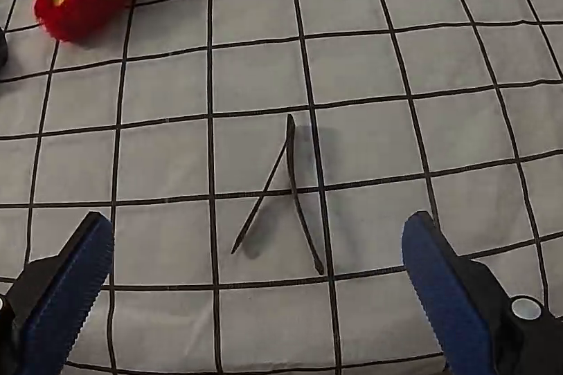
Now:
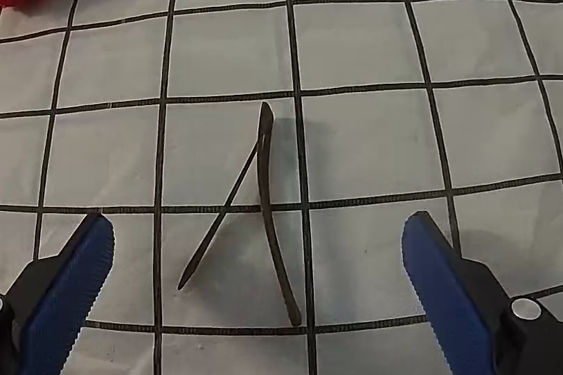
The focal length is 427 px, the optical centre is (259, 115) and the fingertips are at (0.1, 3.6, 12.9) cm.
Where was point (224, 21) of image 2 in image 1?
[253, 53]
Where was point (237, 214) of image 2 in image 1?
[273, 197]
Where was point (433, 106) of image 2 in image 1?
[414, 113]
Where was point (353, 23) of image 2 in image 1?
[352, 52]
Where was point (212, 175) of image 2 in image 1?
[250, 170]
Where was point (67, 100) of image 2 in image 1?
[129, 117]
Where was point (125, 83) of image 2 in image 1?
[177, 103]
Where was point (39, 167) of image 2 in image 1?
[110, 171]
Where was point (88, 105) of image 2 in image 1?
[148, 121]
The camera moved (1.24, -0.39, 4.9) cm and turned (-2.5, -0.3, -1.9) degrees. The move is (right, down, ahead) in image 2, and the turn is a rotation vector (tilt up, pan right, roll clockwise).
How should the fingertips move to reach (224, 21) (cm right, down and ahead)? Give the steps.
In image 1: (253, 53)
Lens distortion: small
With the camera's turn undone = (253, 53) rotated by (2.5, 0.3, 1.9) degrees = (258, 34)
Parallax in x = 258 - 224 = 34 px
Pixels from centre = 258 - 259 = -1 px
Depth = (focal length × move right - pixels from centre × move ahead) / parallax = (427 × 1.24 - (-1) × 4.9) / 34 = (529.48 - (-4.9)) / 34 = 534.38 / 34 = 15.7 cm
Right of the camera = (x - centre x) × depth / focal length = (224 - 259) × 15.7 / 427 = -1.3 cm
Down from the camera = (y - centre y) × depth / focal length = (21 - 115) × 15.7 / 427 = -3.5 cm
From the fingertips = (right, down, depth) - fingertips = (-1.3, -3.5, 15.7) - (0.1, 3.6, 12.9) = (-1.4, -7.1, 2.8) cm
Between the fingers? no
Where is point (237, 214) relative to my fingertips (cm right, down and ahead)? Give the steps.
In image 1: (273, 197)
Lens distortion: small
With the camera's turn undone = (273, 197) rotated by (2.5, 0.3, 1.9) degrees = (273, 178)
Parallax in x = 273 - 237 = 36 px
Pixels from centre = 273 - 259 = 14 px
Depth = (focal length × move right - pixels from centre × move ahead) / parallax = (427 × 1.24 - 14 × 4.9) / 36 = (529.48 - 68.6) / 36 = 460.88 / 36 = 12.8 cm
Right of the camera = (x - centre x) × depth / focal length = (237 - 259) × 12.8 / 427 = -0.7 cm
Down from the camera = (y - centre y) × depth / focal length = (214 - 115) × 12.8 / 427 = 3.0 cm
From the fingertips = (right, down, depth) - fingertips = (-0.7, 3.0, 12.8) - (0.1, 3.6, 12.9) = (-0.8, -0.6, -0.1) cm
Between the fingers? yes
